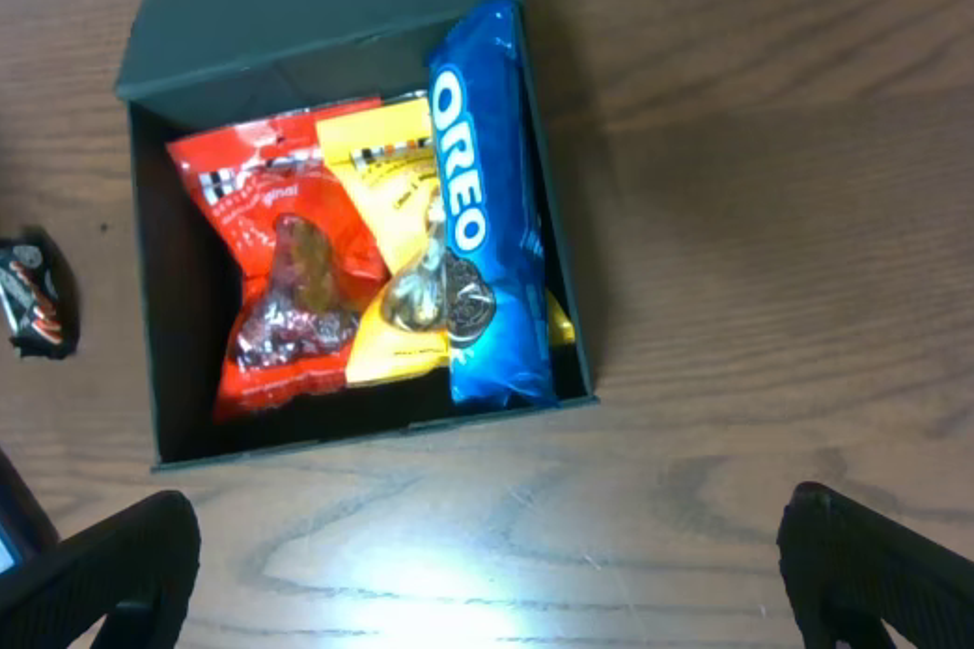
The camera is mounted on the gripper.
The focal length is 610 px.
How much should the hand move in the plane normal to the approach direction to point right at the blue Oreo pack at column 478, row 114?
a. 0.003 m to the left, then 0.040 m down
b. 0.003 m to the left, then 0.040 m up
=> b
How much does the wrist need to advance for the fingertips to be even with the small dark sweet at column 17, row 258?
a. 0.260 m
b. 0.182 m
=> a
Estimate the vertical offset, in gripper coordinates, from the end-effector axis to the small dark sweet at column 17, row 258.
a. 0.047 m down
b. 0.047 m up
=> a
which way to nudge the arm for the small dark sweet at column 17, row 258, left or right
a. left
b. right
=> a
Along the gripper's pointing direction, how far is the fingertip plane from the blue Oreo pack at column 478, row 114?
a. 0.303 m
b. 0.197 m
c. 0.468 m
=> b
